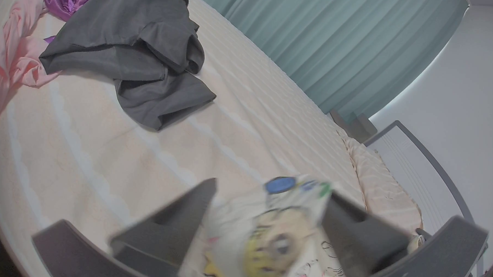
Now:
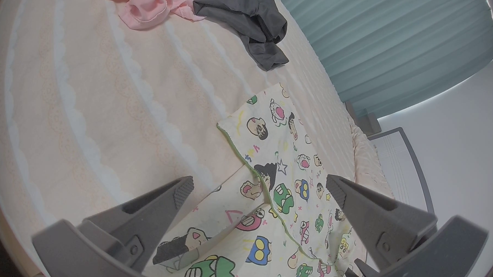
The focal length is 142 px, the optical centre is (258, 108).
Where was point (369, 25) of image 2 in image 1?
[332, 24]
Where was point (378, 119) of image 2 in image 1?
[370, 119]
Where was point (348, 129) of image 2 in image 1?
[341, 145]
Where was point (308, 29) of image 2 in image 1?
[269, 45]
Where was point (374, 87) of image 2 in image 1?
[356, 87]
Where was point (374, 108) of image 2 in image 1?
[362, 109]
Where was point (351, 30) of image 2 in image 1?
[315, 34]
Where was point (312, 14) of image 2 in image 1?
[269, 29]
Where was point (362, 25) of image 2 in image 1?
[325, 25]
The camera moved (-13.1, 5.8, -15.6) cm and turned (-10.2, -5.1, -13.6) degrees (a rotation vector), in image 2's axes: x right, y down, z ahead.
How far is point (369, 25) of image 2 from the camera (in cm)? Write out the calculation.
Match in image 1: (332, 24)
Lens distortion: too large to triangulate
Depth ≈ 98.2 cm
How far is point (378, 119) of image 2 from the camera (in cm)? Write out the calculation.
Match in image 1: (370, 119)
Lens distortion: too large to triangulate
Depth ≈ 131.8 cm
